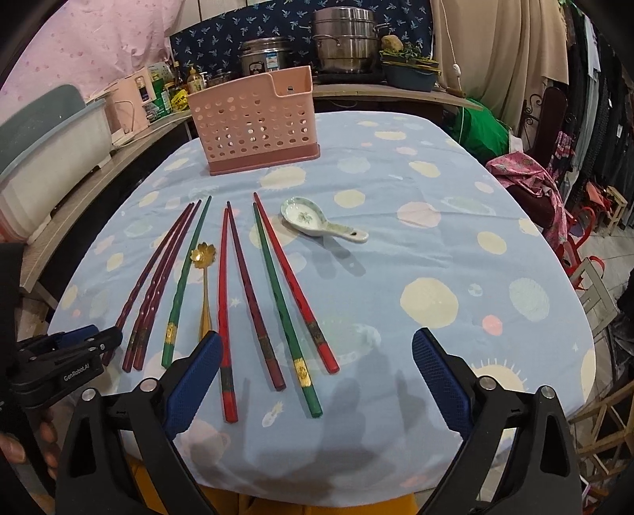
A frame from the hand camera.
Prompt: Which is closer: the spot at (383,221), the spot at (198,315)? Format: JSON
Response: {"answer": "spot at (198,315)"}

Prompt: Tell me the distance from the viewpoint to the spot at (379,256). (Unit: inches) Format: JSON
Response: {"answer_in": 8.3}

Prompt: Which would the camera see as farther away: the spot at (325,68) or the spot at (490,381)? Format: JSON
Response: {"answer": "spot at (325,68)"}

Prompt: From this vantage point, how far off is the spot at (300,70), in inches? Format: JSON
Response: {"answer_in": 11.3}

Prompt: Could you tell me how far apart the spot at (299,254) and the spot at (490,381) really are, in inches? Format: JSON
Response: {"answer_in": 7.2}

